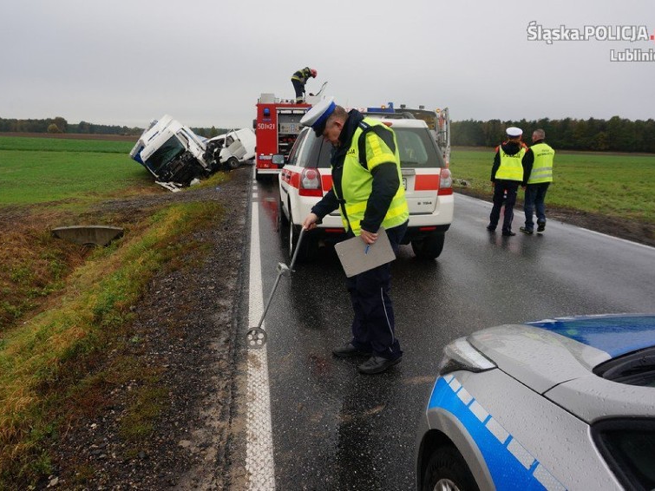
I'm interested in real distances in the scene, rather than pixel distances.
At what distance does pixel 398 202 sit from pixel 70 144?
223 ft

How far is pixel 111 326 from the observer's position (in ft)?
13.8

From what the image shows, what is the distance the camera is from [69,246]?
9128 millimetres

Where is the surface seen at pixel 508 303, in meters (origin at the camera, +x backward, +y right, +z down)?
(-4.92, 1.94, 0.62)

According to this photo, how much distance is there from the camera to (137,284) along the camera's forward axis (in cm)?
528

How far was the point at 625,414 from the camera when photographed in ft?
4.10

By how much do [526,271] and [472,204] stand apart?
6.63 m

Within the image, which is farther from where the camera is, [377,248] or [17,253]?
[17,253]

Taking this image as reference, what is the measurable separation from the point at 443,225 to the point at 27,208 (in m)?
12.4

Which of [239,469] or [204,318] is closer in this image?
[239,469]

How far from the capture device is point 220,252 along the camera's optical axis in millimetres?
6612

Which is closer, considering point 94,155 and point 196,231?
point 196,231

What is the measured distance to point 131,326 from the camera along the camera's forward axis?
4.19 meters

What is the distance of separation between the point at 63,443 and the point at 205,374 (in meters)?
0.97

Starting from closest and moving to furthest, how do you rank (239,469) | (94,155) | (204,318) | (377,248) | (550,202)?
1. (239,469)
2. (377,248)
3. (204,318)
4. (550,202)
5. (94,155)

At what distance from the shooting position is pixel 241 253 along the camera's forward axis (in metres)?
6.60

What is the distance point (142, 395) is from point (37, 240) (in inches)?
291

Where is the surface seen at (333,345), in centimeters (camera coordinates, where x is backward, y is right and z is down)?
(-391, 5, 86)

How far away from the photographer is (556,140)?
63678 millimetres

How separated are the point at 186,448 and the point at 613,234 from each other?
8710 millimetres

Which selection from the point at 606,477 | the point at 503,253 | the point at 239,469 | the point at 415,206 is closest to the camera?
the point at 606,477

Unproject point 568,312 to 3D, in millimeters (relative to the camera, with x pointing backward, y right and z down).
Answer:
(-4638, 2425, 676)

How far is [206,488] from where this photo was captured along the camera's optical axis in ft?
7.47
